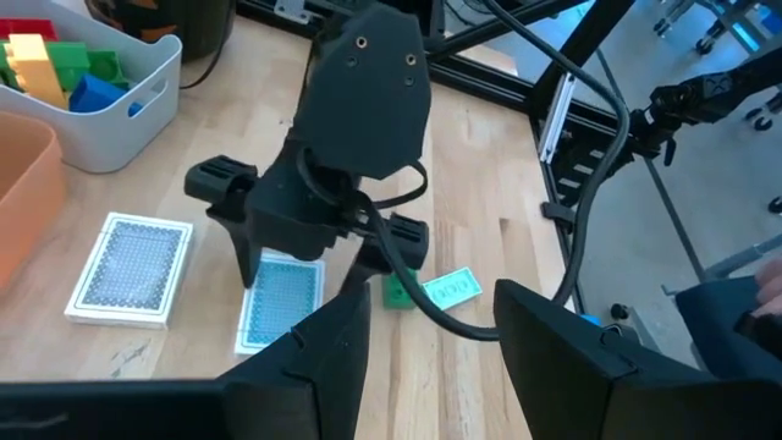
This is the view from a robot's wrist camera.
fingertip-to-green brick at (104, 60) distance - 44 cm
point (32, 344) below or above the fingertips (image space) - below
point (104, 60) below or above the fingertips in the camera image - above
